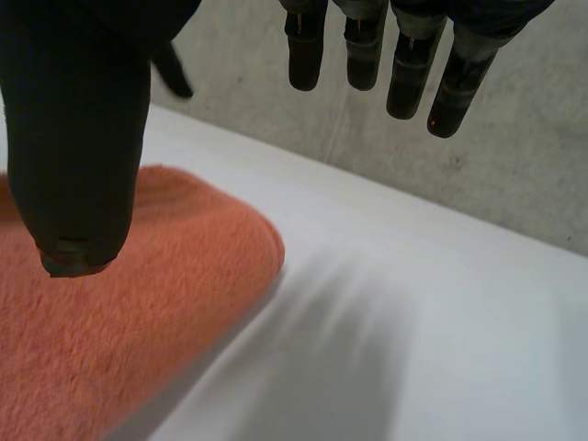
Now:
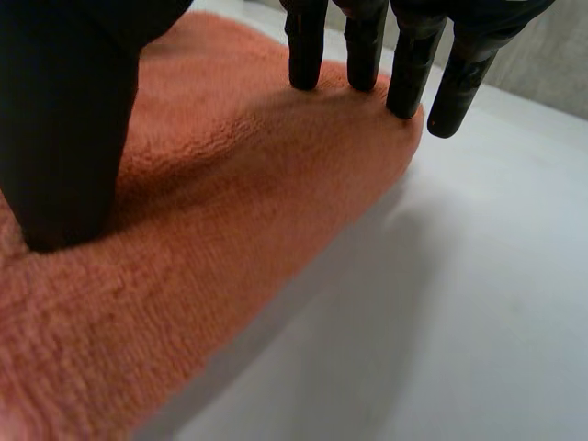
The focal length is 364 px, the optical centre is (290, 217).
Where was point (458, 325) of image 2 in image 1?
[244, 375]
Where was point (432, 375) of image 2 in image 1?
[215, 416]
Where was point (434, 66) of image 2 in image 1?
[276, 148]
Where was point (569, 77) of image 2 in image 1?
[371, 155]
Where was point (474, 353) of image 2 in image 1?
[251, 393]
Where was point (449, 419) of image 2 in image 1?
out of view
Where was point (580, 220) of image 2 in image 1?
[356, 274]
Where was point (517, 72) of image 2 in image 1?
[337, 151]
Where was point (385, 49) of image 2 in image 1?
[236, 134]
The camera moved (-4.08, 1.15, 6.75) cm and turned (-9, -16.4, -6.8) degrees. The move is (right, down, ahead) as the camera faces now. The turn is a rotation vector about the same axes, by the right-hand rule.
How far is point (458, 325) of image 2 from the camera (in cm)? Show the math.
In image 1: (244, 375)
Lens distortion: small
Corrected for the turn = (244, 375) rotated by (9, 16.4, 6.8) degrees = (334, 310)
Parallax in x = 334 - 458 = -124 px
Pixels from centre = 334 - 290 = 44 px
Depth = (focal length * move right - pixels from centre * move ahead) / parallax = (364 * (-4.08) - 44 * 6.75) / (-124) = (-1485.12 - 297) / (-124) = -1782.12 / (-124) = 14.4 cm
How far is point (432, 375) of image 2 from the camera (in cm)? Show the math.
In image 1: (215, 416)
Lens distortion: small
Corrected for the turn = (215, 416) rotated by (9, 16.4, 6.8) degrees = (304, 340)
Parallax in x = 304 - 432 = -128 px
Pixels from centre = 304 - 290 = 14 px
Depth = (focal length * move right - pixels from centre * move ahead) / parallax = (364 * (-4.08) - 14 * 6.75) / (-128) = (-1485.12 - 94.5) / (-128) = -1579.62 / (-128) = 12.3 cm
